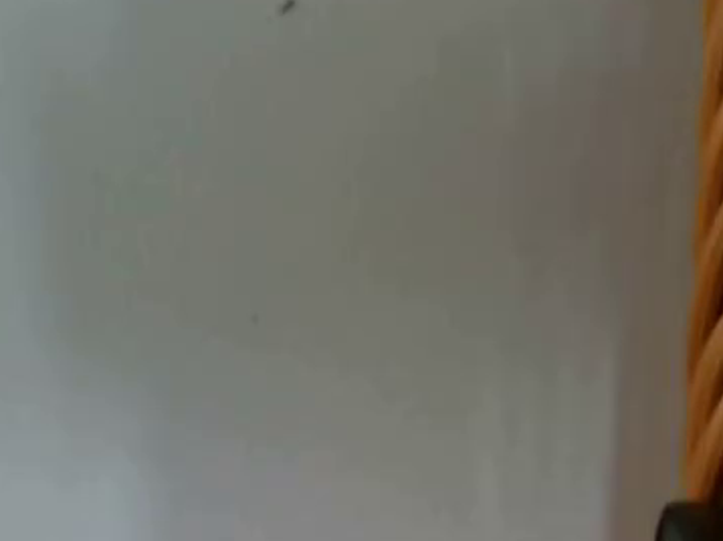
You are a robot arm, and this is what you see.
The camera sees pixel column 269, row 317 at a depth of 143 millimeters.
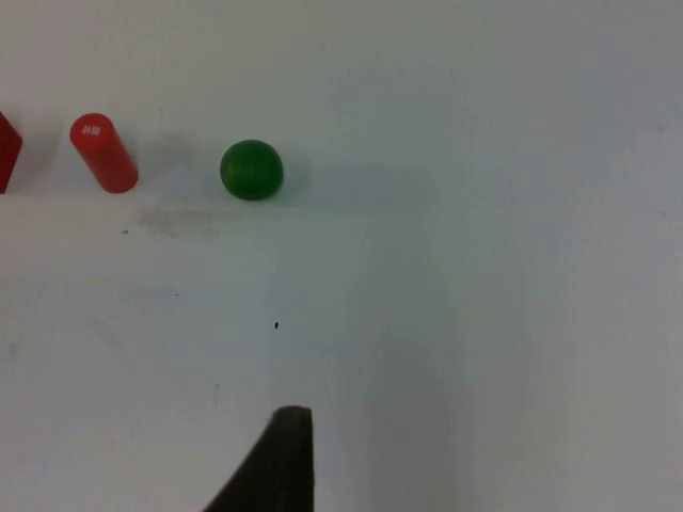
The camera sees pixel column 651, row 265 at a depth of 456 millimeters.
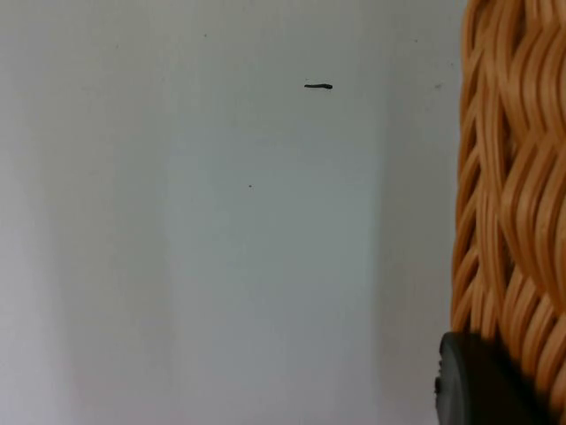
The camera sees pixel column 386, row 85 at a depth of 270 millimeters.
